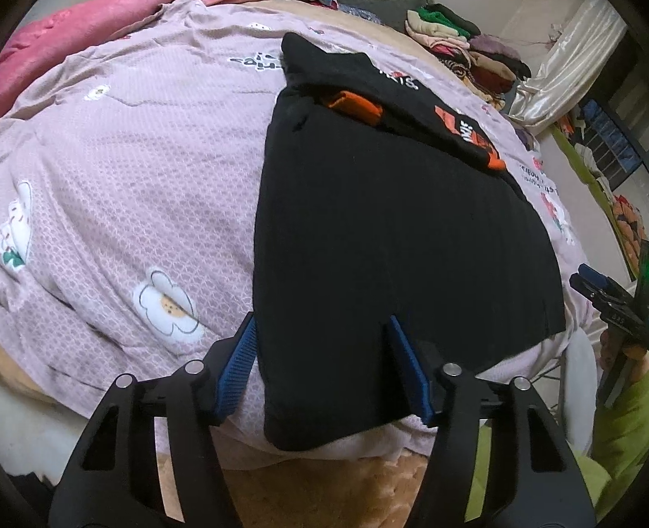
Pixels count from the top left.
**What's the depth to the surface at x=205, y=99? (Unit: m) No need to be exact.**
Approximately 0.17 m.

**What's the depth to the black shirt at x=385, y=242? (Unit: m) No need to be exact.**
Approximately 0.14 m.

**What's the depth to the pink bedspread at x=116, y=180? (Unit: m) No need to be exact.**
Approximately 0.11 m.

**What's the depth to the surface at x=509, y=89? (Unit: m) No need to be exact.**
Approximately 1.28 m.

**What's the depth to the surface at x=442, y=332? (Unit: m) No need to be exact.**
Approximately 0.13 m.

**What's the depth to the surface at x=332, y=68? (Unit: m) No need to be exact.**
Approximately 0.25 m.

